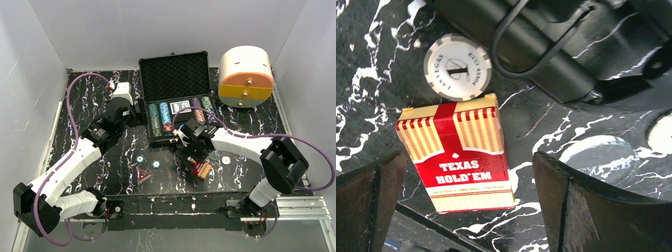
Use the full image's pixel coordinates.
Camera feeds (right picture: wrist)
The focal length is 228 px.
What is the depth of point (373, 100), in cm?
15.7
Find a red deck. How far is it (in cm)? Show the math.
Pixel: (459, 152)
Edge pixels: (414, 165), (505, 149)
Size in pixels = sqrt((505 - 414)^2 + (165 - 149)^2) = 92 px
Physical size ≈ 6.5 cm
Distance = focal length * physical size / size in pixels = 228 * 6.5 / 92 = 16.1 cm
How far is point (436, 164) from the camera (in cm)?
16.0
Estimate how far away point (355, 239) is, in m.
0.089
